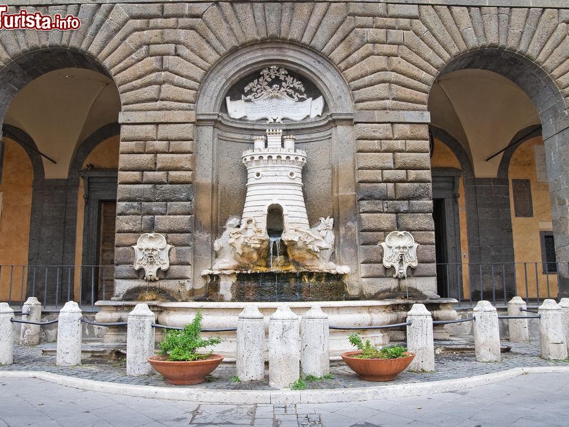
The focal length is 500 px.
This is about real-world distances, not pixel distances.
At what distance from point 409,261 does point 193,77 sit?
5601 mm

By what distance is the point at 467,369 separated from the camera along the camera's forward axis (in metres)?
6.71

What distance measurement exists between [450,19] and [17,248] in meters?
12.5

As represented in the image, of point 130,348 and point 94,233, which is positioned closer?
point 130,348

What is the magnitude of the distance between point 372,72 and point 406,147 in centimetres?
168

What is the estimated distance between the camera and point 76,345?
703 centimetres

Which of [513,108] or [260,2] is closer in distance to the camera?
[260,2]

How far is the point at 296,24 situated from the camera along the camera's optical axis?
1023 centimetres

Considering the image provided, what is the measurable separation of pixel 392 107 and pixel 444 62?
4.84 feet

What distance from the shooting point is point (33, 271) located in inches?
529

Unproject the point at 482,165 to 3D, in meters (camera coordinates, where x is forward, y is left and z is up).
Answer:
(14.41, -5.67, 1.37)

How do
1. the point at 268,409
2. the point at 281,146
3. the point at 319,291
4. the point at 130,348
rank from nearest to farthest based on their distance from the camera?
the point at 268,409 → the point at 130,348 → the point at 319,291 → the point at 281,146

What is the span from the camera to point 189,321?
7.69 metres

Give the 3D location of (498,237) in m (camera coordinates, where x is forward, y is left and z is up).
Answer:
(14.16, -6.03, -0.67)

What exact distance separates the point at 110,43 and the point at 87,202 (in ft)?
18.2

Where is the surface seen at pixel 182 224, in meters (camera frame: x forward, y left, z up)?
(9.50, 1.96, -0.22)

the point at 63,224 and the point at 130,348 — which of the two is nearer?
the point at 130,348

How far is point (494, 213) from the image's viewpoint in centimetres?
1429

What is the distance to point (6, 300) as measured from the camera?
1339cm

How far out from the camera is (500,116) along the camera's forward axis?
13976 mm

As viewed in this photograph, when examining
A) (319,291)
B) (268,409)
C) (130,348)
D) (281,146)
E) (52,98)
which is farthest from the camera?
(52,98)

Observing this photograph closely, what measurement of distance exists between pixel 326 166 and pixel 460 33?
12.6ft

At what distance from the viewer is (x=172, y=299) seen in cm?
919
